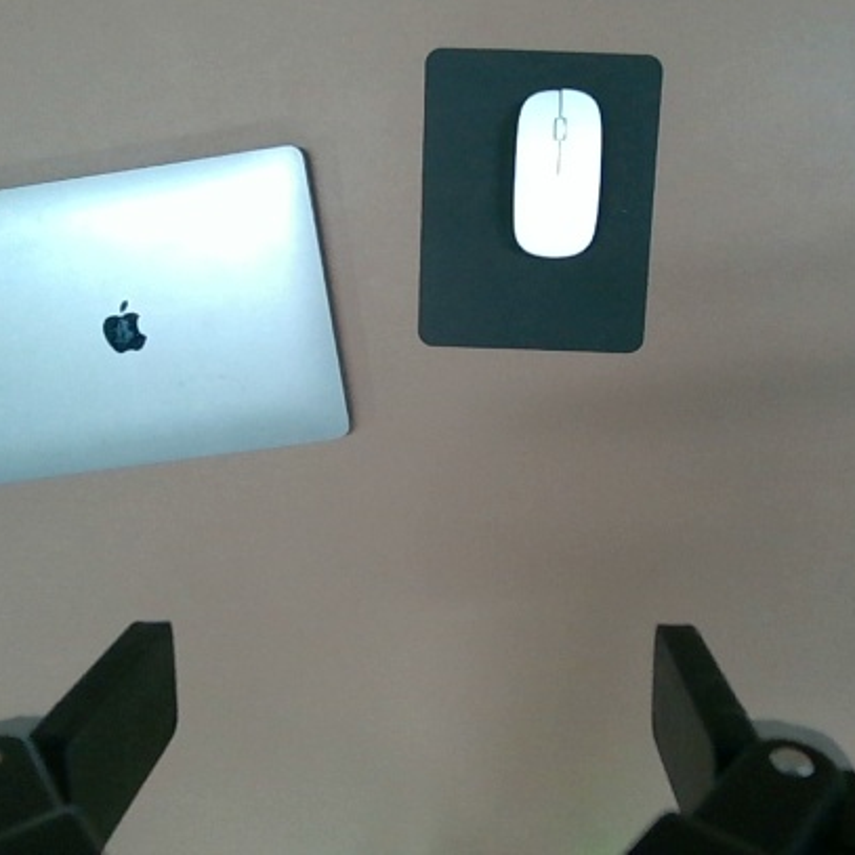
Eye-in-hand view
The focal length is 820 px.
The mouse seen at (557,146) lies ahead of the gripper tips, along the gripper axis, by 15.9 inches.
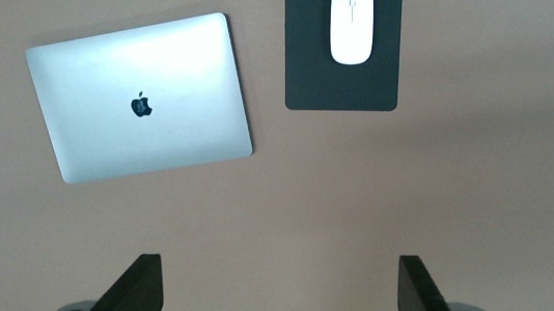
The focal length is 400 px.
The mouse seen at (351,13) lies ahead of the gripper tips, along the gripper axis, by 15.7 inches.
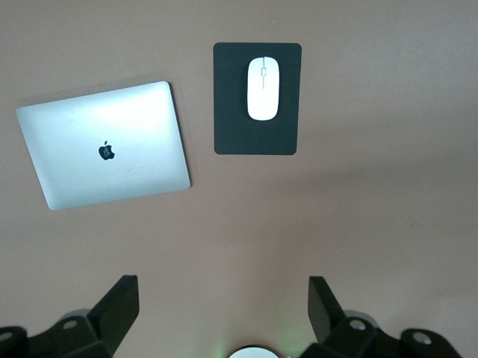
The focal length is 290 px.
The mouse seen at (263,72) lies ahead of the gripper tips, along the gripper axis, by 15.1 inches.
